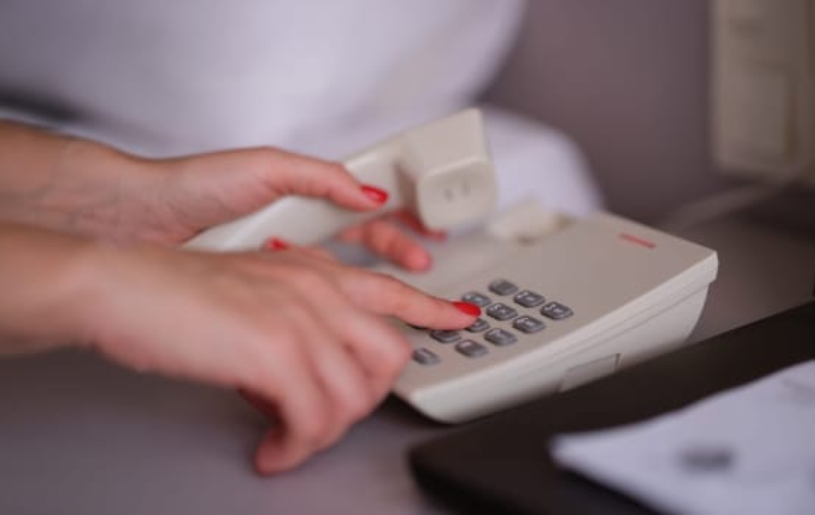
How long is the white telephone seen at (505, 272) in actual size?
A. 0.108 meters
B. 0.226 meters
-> B. 0.226 meters
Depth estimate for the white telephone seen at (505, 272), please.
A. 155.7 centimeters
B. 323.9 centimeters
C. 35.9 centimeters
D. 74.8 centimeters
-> D. 74.8 centimeters
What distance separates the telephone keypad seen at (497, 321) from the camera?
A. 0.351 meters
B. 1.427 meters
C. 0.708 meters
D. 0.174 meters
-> C. 0.708 meters
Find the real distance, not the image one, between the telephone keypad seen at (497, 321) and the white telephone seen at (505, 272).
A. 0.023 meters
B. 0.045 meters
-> B. 0.045 meters
